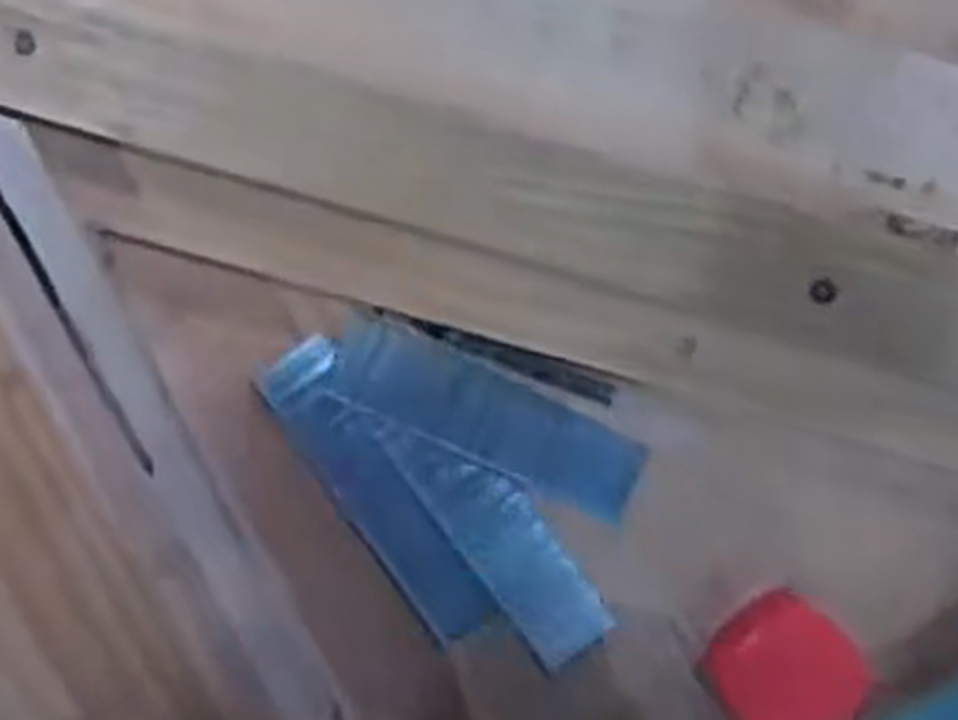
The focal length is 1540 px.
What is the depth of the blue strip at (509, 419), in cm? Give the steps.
Opposite edges: (336, 342), (635, 487)
Actual size ~ 11.0 cm
Size in pixels = sqrt((635 - 336)**2 + (487 - 342)**2) = 332 px
Depth = focal length * actual size / size in pixels = 1540 * 11.0 / 332 = 51.0 cm
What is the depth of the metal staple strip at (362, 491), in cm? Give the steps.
Opposite edges: (285, 350), (464, 638)
Actual size ~ 11.3 cm
Size in pixels = sqrt((464 - 285)**2 + (638 - 350)**2) = 339 px
Depth = focal length * actual size / size in pixels = 1540 * 11.3 / 339 = 51.3 cm
